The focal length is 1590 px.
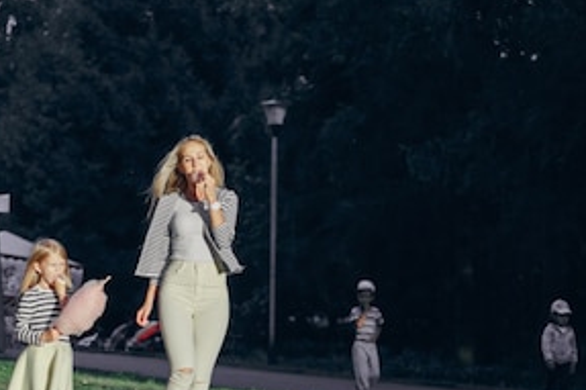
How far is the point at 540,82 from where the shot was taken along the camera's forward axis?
24.1m

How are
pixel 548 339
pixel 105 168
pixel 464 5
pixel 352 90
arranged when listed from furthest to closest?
pixel 105 168 → pixel 352 90 → pixel 464 5 → pixel 548 339

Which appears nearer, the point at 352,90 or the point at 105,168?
the point at 352,90

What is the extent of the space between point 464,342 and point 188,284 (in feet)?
71.3

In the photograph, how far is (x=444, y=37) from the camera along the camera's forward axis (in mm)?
26644

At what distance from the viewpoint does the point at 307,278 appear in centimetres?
3233

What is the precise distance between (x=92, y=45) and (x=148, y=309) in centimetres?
3416

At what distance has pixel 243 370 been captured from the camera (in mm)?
25580

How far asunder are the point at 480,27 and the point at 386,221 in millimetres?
5256

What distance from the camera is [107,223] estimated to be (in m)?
43.5

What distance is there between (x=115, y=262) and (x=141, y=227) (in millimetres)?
1386

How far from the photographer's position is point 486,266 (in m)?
31.1

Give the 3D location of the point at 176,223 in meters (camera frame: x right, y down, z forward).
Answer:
(-0.71, 0.17, 9.71)

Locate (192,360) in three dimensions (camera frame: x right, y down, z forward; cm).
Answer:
(-61, 101, 971)

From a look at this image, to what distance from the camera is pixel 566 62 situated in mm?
23296

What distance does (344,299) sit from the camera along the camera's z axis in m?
33.3

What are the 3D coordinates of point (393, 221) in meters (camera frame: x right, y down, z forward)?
(1.92, 0.51, 30.65)

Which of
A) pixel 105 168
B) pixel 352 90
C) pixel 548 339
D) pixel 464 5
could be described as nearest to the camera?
pixel 548 339

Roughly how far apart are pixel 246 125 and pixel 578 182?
11385mm

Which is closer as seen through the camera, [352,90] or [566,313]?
[566,313]

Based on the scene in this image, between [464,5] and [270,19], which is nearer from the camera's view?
[464,5]

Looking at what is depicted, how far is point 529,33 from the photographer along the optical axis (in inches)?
934

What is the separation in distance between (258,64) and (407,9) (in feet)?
30.5
